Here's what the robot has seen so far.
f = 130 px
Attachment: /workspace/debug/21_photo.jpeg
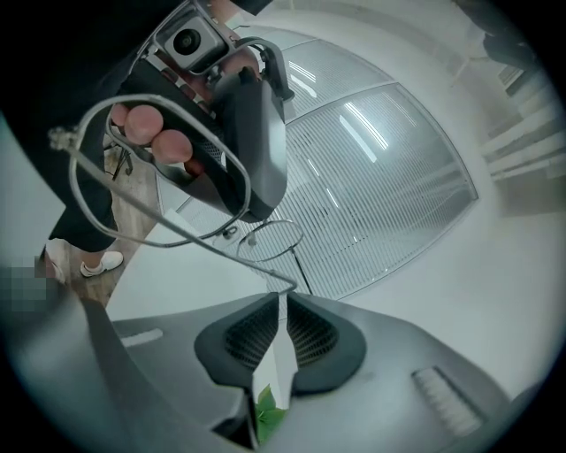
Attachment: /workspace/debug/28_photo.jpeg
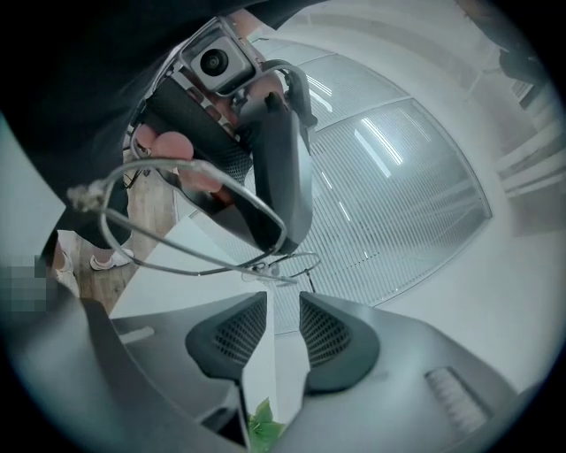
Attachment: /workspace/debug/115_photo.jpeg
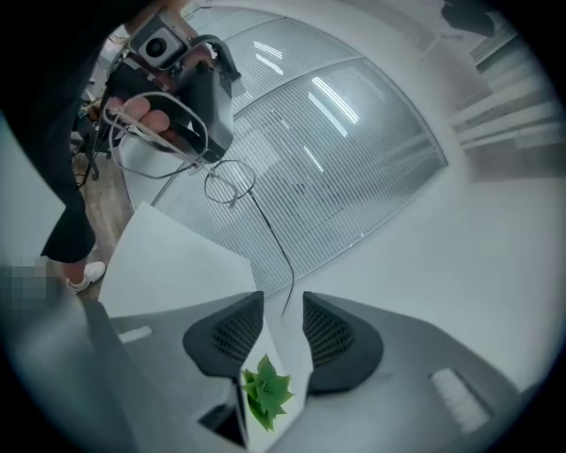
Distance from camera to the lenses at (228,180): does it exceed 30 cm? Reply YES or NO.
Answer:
YES
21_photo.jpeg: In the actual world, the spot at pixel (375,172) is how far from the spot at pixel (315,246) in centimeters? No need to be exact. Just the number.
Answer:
50
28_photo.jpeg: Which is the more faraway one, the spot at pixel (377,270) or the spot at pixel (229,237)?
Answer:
spot at pixel (229,237)
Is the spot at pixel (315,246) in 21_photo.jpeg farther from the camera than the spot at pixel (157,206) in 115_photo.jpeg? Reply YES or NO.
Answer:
NO
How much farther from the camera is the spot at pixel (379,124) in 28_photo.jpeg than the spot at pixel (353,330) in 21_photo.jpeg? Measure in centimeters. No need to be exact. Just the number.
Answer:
57
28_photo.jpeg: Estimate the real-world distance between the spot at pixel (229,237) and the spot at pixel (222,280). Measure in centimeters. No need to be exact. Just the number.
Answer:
40
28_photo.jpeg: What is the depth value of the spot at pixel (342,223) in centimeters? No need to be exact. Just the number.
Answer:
64
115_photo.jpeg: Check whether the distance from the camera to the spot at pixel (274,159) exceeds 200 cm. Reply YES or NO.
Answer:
NO
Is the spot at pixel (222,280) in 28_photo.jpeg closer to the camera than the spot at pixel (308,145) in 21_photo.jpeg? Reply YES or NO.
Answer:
YES
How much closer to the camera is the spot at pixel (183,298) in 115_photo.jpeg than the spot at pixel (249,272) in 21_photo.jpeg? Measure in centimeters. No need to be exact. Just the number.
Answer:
34
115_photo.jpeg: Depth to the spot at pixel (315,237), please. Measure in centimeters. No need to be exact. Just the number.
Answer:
72
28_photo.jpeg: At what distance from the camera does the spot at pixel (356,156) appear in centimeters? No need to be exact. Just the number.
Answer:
65
